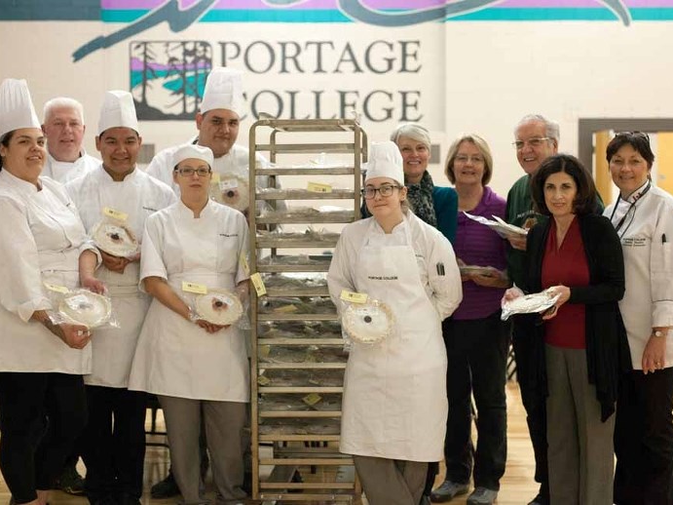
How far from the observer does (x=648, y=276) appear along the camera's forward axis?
3413 mm

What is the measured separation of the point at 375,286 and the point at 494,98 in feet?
23.9

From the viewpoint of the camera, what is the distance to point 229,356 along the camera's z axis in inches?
153

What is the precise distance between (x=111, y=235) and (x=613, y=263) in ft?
6.71

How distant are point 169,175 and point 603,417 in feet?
7.71

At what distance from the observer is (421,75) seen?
10474mm

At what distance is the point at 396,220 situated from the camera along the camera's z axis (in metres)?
3.47

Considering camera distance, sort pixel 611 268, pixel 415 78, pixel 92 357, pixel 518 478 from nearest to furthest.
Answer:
pixel 611 268 < pixel 92 357 < pixel 518 478 < pixel 415 78

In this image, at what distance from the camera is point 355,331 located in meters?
3.32

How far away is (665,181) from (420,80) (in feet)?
13.0

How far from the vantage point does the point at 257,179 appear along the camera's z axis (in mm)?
4349

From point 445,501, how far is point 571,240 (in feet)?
4.80

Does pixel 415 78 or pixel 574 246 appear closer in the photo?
pixel 574 246

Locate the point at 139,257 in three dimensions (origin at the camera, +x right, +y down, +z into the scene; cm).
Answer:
(-85, 2, 391)

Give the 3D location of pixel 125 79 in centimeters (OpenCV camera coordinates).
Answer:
(-244, -200, 1046)

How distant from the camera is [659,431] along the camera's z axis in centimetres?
350

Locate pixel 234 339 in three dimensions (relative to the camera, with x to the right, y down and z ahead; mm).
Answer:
(-444, 378, 3923)

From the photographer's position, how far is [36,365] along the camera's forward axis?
11.6 feet

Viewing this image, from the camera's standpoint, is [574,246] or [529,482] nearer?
[574,246]

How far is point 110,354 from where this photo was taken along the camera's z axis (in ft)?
12.9

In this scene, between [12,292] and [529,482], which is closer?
[12,292]

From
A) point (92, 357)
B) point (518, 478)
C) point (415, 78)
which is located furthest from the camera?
point (415, 78)

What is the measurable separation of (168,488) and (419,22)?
7398 mm
